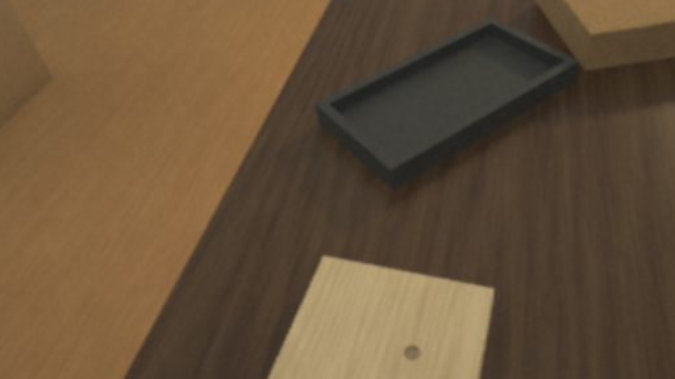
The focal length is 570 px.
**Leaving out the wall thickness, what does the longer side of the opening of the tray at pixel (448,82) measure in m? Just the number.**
0.13

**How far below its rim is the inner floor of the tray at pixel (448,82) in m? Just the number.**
0.01

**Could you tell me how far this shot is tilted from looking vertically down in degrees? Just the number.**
45

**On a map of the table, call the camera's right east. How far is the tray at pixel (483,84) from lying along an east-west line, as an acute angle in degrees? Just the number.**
33

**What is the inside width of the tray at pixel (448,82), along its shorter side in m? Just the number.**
0.06

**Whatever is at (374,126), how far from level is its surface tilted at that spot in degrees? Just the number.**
0

